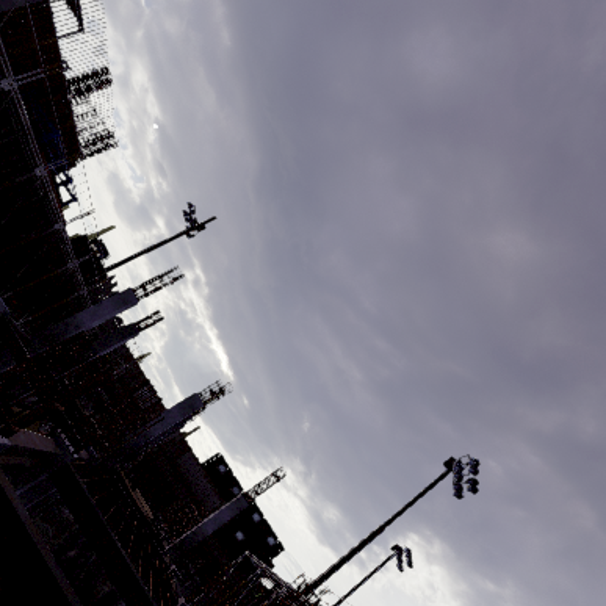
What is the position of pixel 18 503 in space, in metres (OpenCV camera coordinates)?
(-2.59, 1.84, 4.29)

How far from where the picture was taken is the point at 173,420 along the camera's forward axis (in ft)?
61.6

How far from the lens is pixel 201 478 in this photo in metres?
48.1

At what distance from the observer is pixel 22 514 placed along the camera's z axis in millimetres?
4229

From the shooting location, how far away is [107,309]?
19394 mm

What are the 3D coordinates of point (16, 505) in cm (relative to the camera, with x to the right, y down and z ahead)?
(-256, 182, 422)

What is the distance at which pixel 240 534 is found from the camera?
4752 centimetres

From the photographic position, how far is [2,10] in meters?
18.6

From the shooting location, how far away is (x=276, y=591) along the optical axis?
22033mm

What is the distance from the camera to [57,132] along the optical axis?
21.4 m

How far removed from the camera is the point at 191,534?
2212 centimetres
